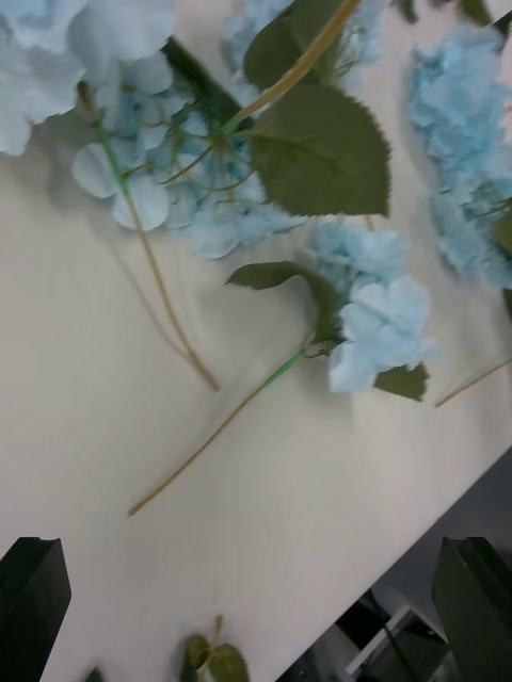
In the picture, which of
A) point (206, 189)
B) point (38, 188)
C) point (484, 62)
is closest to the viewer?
point (38, 188)

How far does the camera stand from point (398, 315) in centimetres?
28.5

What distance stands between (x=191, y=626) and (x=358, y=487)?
20.2 centimetres

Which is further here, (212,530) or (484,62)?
(484,62)

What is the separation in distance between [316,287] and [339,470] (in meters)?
0.191

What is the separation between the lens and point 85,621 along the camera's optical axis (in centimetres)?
27.4

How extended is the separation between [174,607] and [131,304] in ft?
0.750

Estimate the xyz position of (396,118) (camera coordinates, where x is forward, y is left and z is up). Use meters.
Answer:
(0.485, -0.167, 0.261)

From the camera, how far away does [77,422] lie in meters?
0.276

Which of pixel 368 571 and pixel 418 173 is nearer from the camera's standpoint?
pixel 368 571

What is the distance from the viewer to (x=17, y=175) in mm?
261

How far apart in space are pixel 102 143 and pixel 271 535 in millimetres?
332

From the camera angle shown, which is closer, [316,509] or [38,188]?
[38,188]

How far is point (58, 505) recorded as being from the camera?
0.879 feet

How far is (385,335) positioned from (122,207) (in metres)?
0.205

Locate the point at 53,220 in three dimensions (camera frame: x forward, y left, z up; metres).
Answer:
(0.273, 0.131, 0.080)

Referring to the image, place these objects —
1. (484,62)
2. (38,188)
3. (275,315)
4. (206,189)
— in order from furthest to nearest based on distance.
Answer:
(484,62) > (275,315) > (206,189) > (38,188)

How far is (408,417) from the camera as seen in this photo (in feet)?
1.567

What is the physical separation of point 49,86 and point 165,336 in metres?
0.168

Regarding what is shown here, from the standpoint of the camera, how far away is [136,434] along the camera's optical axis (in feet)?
0.979

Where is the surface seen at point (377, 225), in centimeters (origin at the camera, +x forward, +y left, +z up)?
(45.8, -13.5, 12.7)

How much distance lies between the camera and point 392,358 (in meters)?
0.287

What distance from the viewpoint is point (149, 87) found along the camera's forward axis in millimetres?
271
